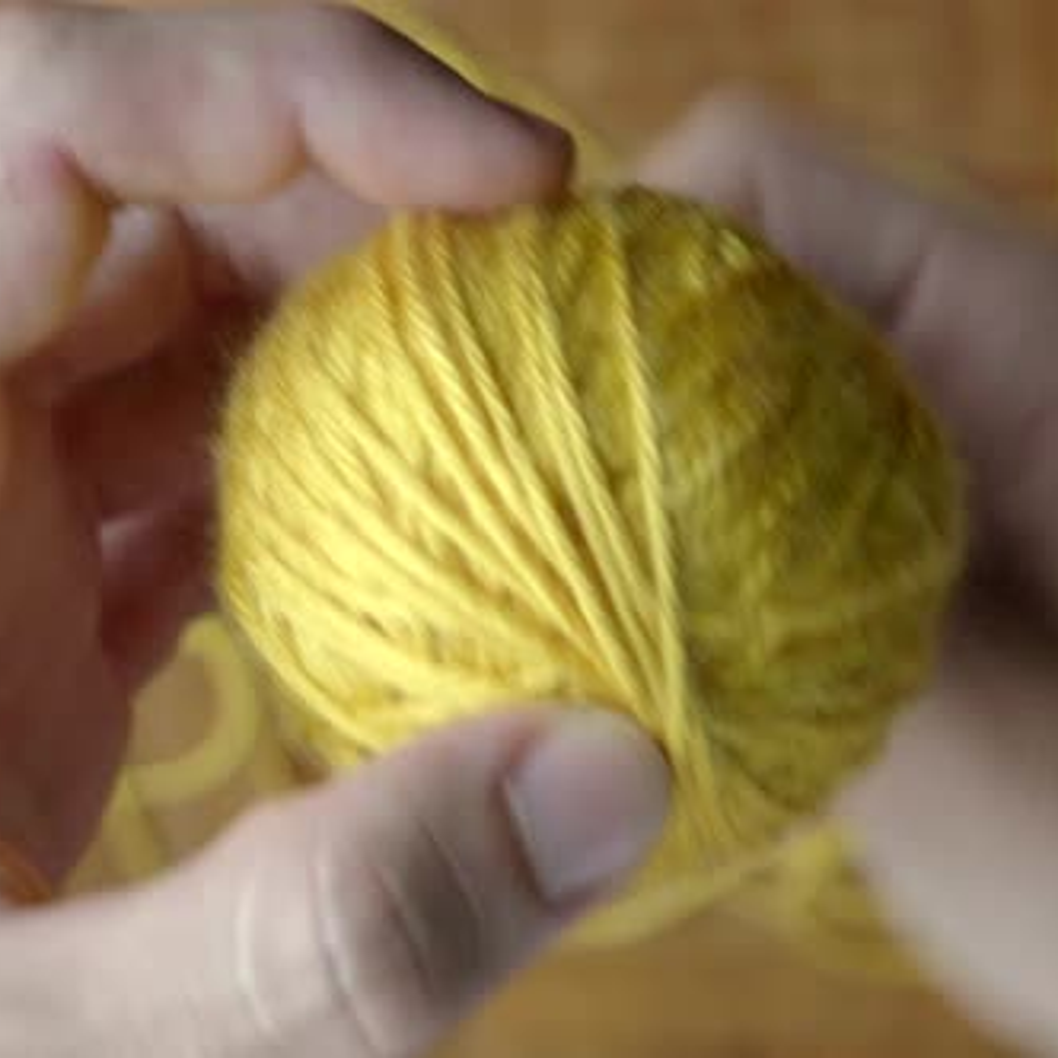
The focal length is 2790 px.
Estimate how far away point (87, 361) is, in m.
0.302
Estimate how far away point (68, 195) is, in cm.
27.1
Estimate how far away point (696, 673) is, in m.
0.238
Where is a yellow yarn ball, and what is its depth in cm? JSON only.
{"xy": [591, 508], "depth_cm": 23.7}
